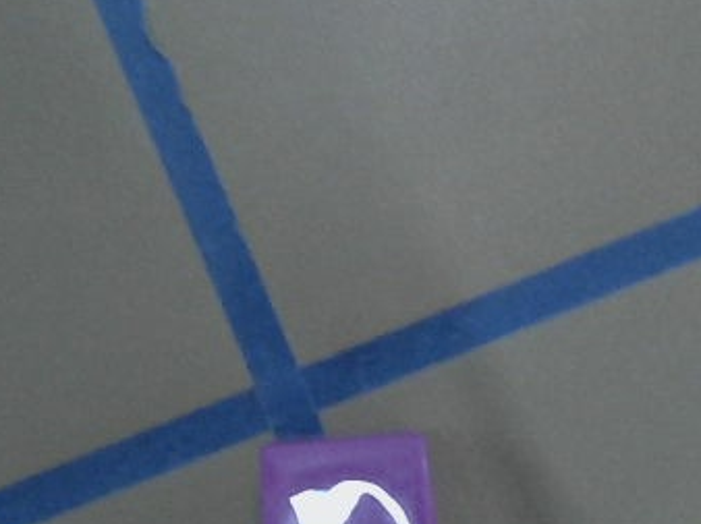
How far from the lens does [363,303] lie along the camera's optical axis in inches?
7.91

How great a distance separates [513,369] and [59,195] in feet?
0.34

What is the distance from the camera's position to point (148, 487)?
19.7cm

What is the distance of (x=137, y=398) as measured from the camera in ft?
0.66

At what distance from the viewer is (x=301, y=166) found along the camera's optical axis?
0.20m

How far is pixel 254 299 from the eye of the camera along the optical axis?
0.661 feet

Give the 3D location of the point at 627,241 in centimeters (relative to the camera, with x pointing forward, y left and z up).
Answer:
(20.1, -5.7, 0.4)

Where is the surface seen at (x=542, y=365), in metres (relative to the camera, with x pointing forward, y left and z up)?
(0.198, -0.039, -0.021)

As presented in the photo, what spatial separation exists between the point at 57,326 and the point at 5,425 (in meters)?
0.02

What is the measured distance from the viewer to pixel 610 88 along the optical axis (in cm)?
20.6

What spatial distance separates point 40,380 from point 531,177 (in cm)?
11.2

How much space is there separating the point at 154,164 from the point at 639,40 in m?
0.10

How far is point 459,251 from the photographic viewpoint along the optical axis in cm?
20.2

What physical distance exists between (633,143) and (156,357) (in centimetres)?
10.9

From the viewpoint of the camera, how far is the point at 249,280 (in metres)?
0.20

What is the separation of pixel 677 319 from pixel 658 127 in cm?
4.0

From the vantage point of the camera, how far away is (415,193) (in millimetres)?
204

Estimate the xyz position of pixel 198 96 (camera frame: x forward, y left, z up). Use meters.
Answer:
(0.208, 0.033, 0.035)
